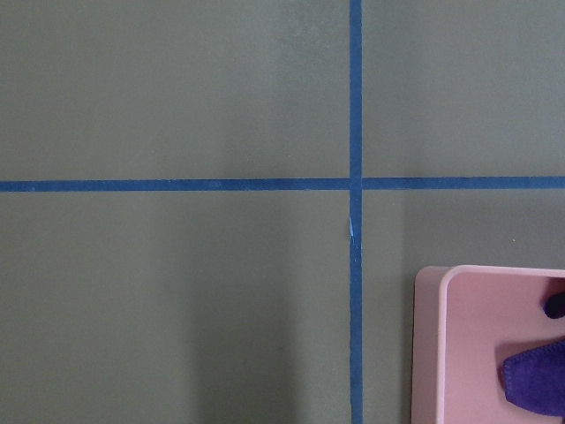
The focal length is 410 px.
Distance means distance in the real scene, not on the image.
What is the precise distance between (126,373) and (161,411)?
4.4 cm

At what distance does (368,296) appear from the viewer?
33.8cm

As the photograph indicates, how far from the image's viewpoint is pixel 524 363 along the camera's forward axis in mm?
311

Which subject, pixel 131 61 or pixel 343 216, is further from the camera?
pixel 131 61

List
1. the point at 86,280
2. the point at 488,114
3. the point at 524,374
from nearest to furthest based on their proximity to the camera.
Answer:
the point at 524,374, the point at 488,114, the point at 86,280

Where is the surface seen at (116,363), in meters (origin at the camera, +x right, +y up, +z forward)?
(-0.145, -0.133, 0.354)

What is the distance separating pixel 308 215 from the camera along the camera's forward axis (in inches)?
13.58

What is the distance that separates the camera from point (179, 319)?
0.351 metres

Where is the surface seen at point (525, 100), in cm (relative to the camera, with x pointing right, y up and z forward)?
(19.8, 9.0, 33.2)

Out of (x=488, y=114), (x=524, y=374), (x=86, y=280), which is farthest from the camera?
(x=86, y=280)

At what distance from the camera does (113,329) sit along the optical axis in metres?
0.356

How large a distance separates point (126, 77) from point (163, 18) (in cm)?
6.1

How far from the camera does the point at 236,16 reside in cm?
35.7

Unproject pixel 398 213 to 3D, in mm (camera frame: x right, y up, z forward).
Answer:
(95, -2, 338)

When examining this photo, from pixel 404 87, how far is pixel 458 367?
23.2 cm

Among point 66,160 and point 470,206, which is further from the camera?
point 66,160

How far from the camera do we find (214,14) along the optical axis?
0.359m

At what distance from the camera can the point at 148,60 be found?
14.29 inches

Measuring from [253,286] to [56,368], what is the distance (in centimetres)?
19.1

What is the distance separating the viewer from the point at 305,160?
347 mm

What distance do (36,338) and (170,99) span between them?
24.4 cm

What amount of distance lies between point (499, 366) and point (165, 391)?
0.902 ft

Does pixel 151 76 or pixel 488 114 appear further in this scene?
pixel 151 76
